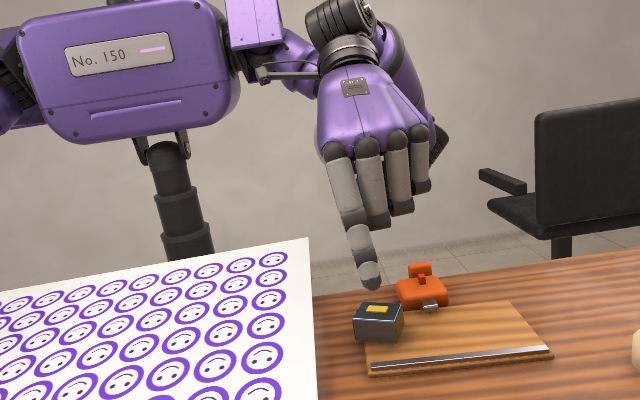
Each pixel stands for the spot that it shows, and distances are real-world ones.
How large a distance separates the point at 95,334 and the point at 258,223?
1.964 meters

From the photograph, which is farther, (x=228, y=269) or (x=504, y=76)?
(x=504, y=76)

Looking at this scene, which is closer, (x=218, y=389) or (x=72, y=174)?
(x=218, y=389)

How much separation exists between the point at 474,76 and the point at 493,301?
2.096m

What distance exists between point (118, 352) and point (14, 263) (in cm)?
266.3

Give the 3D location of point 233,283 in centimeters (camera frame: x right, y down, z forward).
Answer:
(-14.3, 13.8, 65.2)

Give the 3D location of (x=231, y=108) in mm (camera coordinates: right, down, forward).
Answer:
(-256, -265, 1140)

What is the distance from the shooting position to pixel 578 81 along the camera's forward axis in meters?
2.387

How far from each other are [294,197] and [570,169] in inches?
61.51

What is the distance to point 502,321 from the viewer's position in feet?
1.757

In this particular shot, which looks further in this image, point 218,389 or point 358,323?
point 358,323

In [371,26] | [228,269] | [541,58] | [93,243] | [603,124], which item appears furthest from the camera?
[93,243]

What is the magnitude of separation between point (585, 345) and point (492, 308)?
118 mm

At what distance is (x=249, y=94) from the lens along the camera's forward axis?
2348mm

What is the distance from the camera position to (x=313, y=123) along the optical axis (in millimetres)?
2401

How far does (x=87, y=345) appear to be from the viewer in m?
0.565

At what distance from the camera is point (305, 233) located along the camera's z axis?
2.575 meters

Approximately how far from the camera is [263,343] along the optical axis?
506 mm

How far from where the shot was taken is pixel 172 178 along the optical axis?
1159 millimetres

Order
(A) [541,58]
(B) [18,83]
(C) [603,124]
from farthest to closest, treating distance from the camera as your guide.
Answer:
1. (A) [541,58]
2. (C) [603,124]
3. (B) [18,83]

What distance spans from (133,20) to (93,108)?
0.819ft

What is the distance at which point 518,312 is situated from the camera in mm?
551

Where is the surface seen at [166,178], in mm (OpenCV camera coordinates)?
(-450, -63, 1155)
